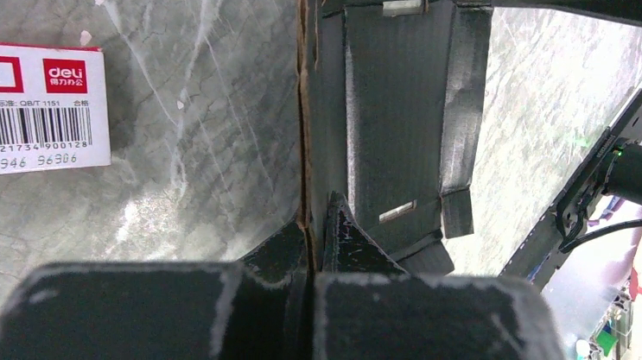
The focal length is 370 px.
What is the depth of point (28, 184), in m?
0.125
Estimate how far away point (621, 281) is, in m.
0.714
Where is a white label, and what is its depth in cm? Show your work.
Location: (39, 110)
Opposite edges: (44, 47), (44, 169)
Size in pixels = 169 - 47 = 122 px
Actual size ≈ 3.7 cm
Depth = focal length · actual size / size in pixels = 370 · 3.7 / 122 = 11.2 cm
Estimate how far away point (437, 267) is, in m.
0.263
